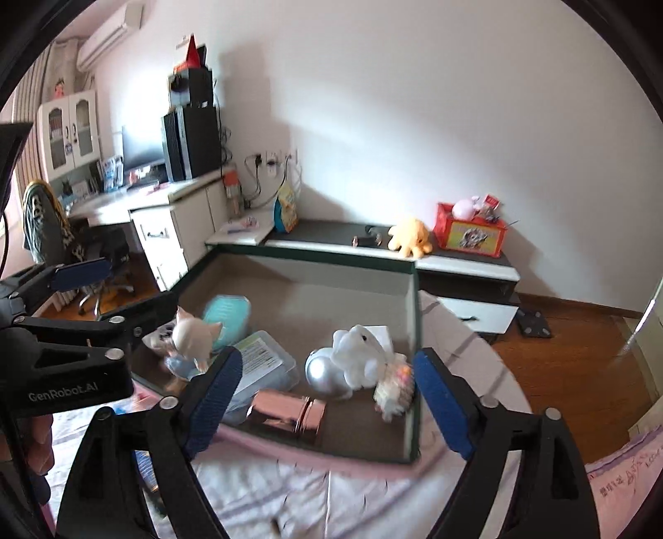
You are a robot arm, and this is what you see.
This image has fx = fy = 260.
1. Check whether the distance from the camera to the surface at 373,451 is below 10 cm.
No
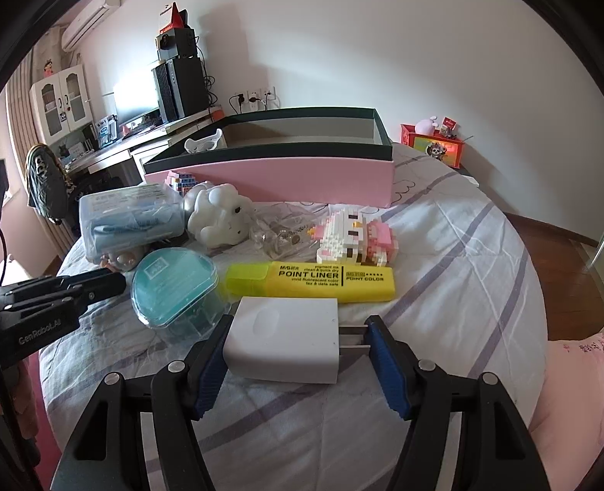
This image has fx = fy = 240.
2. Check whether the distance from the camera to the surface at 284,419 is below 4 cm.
No
